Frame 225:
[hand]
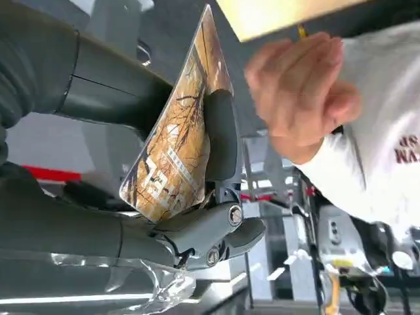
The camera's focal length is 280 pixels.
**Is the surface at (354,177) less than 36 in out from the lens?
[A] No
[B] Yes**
B

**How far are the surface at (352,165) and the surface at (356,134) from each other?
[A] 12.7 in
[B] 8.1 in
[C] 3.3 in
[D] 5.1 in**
C

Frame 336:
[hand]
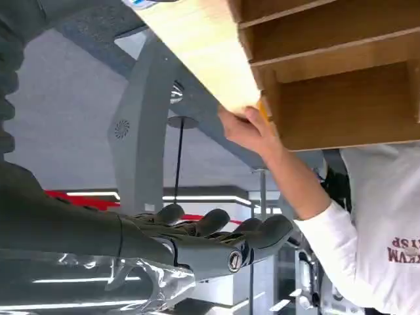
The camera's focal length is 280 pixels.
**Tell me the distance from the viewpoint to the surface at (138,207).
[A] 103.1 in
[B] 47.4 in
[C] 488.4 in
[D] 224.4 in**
B

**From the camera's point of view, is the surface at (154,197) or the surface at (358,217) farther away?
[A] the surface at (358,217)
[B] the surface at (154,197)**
B

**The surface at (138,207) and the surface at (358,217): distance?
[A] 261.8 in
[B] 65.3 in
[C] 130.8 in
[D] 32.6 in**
D

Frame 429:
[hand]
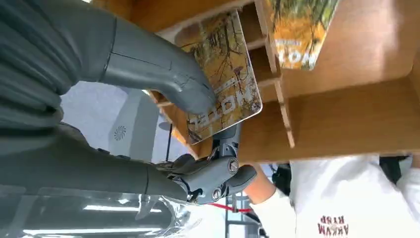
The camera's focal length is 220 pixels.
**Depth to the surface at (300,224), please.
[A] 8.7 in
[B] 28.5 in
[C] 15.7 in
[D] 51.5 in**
B

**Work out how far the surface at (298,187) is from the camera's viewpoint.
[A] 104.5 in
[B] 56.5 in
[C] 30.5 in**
C

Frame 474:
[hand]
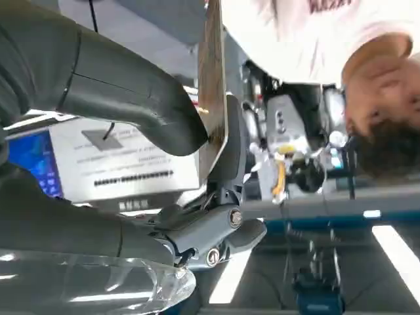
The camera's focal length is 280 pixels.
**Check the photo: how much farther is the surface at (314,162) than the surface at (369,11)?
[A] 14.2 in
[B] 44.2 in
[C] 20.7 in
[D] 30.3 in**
B

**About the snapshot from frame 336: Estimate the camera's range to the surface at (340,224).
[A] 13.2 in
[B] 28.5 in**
B

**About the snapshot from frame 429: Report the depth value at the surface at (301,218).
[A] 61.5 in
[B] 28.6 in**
B

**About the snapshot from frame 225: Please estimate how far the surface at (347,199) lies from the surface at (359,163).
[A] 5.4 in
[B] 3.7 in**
B

